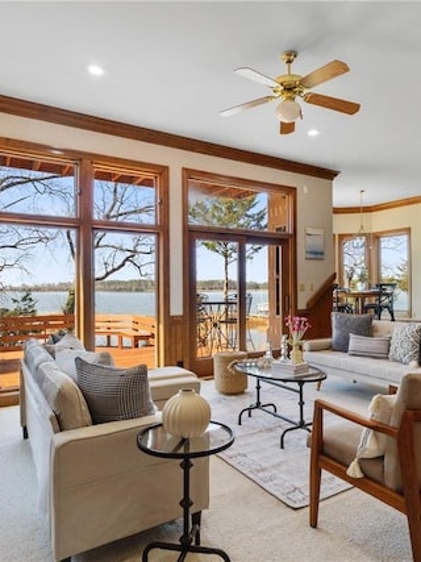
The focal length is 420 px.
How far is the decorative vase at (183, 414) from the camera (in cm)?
174.3
